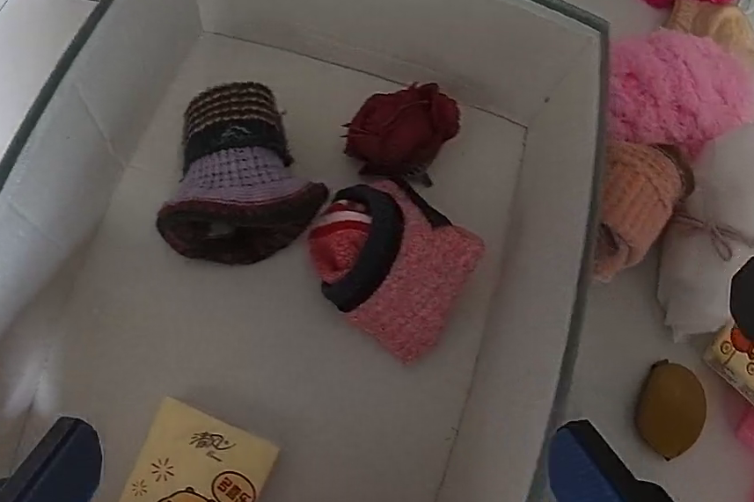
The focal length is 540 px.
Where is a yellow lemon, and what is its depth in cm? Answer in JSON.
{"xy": [670, 411], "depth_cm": 23.8}
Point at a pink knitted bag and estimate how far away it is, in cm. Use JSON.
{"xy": [398, 265], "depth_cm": 21.7}
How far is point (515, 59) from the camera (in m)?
0.24
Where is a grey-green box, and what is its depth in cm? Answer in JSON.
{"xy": [574, 301], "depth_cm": 16.3}
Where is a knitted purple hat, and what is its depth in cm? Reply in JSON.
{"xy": [230, 186], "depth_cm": 21.3}
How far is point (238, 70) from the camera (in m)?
0.28
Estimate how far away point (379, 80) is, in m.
0.29
